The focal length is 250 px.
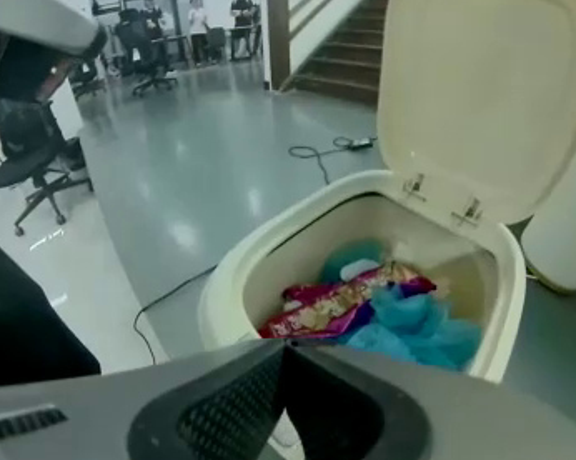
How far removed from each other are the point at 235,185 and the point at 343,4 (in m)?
3.078

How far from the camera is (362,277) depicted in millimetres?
300

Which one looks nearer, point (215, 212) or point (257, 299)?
point (257, 299)

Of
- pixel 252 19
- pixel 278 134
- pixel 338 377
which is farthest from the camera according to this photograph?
pixel 252 19

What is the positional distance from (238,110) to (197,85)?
1624 millimetres

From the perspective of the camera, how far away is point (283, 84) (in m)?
2.429

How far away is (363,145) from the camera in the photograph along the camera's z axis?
53.44 inches

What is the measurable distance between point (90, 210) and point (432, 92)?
6.641 feet

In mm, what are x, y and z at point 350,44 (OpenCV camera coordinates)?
(692, -2012, 2280)

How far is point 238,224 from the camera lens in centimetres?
97.0

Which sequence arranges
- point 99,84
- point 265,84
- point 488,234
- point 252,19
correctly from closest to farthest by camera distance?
point 488,234, point 265,84, point 99,84, point 252,19

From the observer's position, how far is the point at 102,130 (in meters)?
1.957

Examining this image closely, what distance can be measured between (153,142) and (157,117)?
2.104 feet

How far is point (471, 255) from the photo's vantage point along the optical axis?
25.3cm

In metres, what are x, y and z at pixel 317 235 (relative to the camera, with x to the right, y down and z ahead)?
(0.034, 0.007, 0.291)

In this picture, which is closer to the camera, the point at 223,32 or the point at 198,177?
the point at 198,177

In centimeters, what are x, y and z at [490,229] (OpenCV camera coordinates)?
(20.9, 0.2, 21.9)

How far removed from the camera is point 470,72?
186 mm

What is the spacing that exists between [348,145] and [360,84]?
1.055m

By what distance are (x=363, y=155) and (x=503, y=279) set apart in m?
1.217

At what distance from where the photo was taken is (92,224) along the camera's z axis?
1.415 metres

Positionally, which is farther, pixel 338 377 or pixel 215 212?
pixel 215 212

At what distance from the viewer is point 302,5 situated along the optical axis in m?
2.106
